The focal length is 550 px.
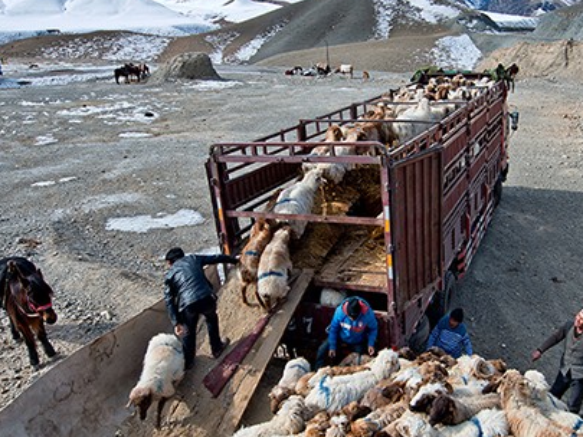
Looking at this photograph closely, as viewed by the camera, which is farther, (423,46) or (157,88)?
(423,46)

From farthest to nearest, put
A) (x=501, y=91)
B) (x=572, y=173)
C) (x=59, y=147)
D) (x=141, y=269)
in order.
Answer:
(x=59, y=147), (x=572, y=173), (x=501, y=91), (x=141, y=269)

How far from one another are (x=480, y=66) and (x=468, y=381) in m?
55.1

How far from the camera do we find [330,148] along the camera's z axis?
26.9 ft

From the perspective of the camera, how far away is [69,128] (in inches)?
1067

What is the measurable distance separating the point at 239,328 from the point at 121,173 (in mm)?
12585

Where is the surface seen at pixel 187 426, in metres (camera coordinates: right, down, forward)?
(-1.07, 2.21, 5.91)

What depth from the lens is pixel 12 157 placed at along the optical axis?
2168 cm

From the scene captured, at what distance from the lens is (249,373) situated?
6.16m

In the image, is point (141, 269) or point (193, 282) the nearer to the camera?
point (193, 282)

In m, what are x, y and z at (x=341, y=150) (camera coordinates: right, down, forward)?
(0.80, -1.05, 8.55)

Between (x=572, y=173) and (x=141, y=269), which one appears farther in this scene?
(x=572, y=173)

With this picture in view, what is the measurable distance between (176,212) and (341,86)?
30.5 metres

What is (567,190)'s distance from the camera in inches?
593

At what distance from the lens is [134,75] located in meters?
49.2

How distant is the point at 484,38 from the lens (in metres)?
63.9

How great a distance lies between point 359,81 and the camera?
47.3 m

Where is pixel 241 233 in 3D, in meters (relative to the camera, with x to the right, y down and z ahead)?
(-0.68, 0.22, 7.95)

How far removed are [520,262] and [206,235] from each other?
22.1ft

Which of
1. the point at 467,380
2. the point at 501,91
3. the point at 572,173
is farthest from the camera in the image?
the point at 572,173

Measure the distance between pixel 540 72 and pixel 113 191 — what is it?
143ft

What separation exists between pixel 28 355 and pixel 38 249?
457 cm

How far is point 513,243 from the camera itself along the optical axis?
1140cm
